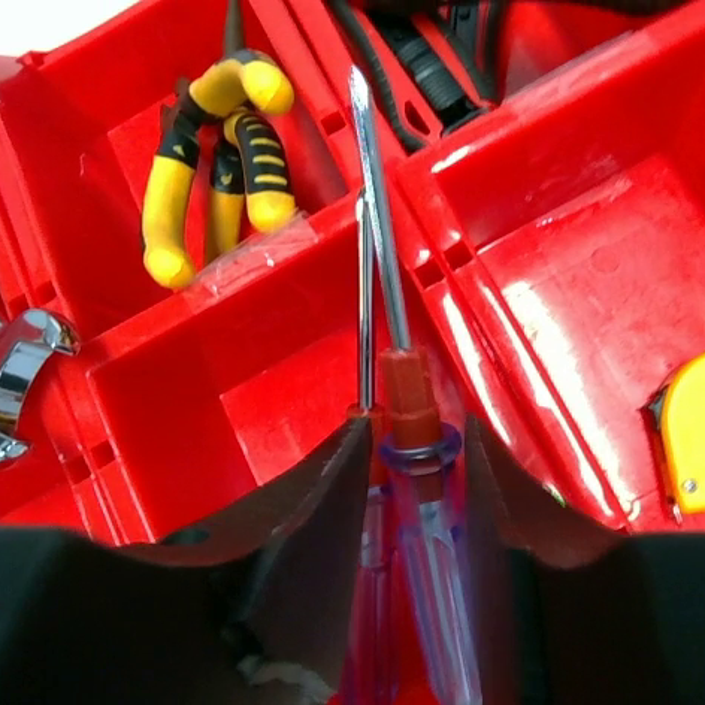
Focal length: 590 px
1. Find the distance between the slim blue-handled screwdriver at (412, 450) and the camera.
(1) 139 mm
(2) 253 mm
(1) 139 mm
